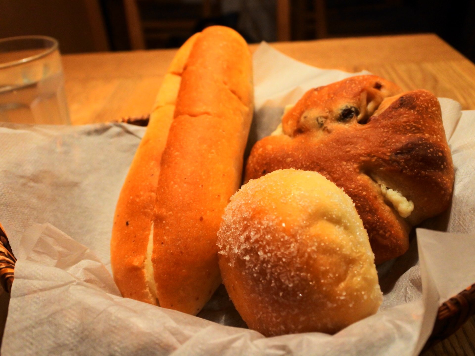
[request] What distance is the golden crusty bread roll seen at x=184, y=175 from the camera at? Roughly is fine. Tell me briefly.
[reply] Somewhere near 11 inches.
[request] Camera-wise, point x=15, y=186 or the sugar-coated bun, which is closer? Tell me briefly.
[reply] I'd say the sugar-coated bun.
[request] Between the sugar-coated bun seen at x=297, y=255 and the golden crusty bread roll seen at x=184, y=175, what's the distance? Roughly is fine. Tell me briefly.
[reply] Roughly 3 inches in a straight line.
